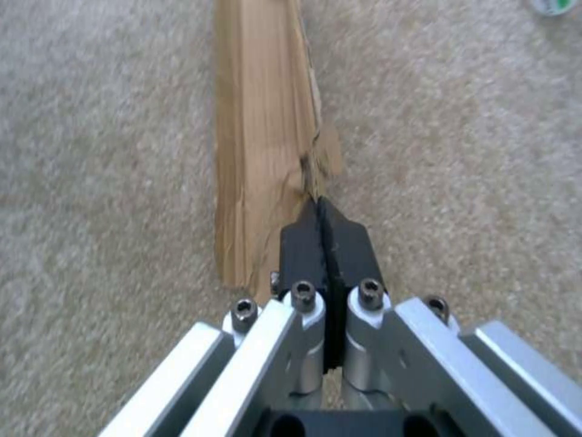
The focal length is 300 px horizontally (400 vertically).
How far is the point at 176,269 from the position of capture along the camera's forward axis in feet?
0.546

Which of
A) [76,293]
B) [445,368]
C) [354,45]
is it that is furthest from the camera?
[354,45]

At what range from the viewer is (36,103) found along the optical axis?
19.7 centimetres

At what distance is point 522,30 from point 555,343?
171 millimetres

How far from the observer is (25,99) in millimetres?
197

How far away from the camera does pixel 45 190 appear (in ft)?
0.594

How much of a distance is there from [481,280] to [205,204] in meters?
0.163

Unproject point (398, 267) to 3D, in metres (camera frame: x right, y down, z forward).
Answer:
(0.061, 0.021, 0.166)

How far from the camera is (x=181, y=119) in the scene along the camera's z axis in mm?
195

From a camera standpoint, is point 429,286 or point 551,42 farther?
point 551,42

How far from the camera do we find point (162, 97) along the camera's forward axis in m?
0.200

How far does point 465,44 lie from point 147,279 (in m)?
0.247

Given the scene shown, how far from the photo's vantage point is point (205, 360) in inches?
2.82

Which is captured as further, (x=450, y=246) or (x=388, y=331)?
(x=450, y=246)

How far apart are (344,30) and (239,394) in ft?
0.693

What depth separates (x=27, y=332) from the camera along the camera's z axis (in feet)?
0.514

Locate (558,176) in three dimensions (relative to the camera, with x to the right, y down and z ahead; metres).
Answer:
(0.168, -0.020, 0.183)

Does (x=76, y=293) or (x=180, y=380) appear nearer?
(x=180, y=380)

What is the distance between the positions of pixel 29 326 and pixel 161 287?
0.071m

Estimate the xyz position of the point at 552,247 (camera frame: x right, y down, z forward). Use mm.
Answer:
(153, 13, 169)

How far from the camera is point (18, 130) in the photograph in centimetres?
19.1

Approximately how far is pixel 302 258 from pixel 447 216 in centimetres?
11.4

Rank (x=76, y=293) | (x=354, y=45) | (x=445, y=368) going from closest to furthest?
1. (x=445, y=368)
2. (x=76, y=293)
3. (x=354, y=45)
